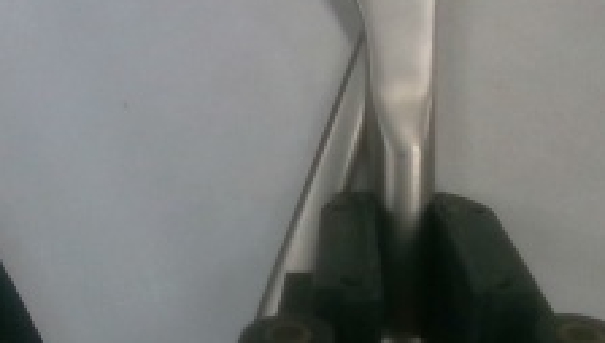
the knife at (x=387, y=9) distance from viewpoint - 0.086 metres
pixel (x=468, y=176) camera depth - 0.107 metres
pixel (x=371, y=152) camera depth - 0.090 metres
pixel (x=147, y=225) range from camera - 0.116 metres
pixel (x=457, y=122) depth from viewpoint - 0.107 metres
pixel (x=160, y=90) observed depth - 0.116 metres
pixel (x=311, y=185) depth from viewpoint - 0.106 metres
